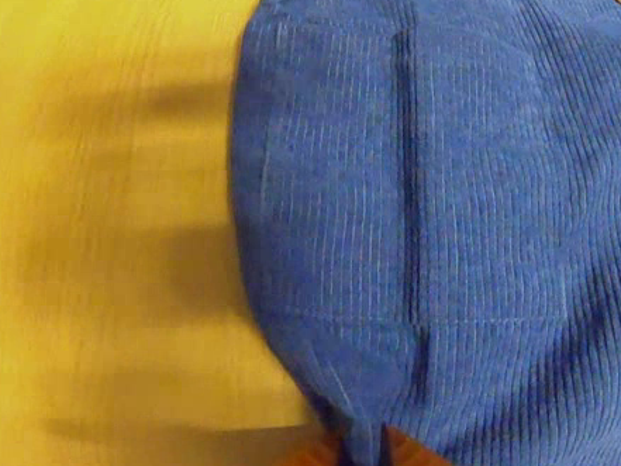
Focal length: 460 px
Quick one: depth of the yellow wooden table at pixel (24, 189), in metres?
0.164 m or so.

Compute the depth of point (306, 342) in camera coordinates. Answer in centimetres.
I'd say 13.4 cm.

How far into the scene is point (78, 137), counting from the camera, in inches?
6.6 in from the camera.

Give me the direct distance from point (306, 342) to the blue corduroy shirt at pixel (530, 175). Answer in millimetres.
Somewhere around 101 mm.

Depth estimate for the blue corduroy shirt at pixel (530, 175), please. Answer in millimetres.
Estimated at 144 mm.

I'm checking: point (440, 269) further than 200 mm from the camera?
no

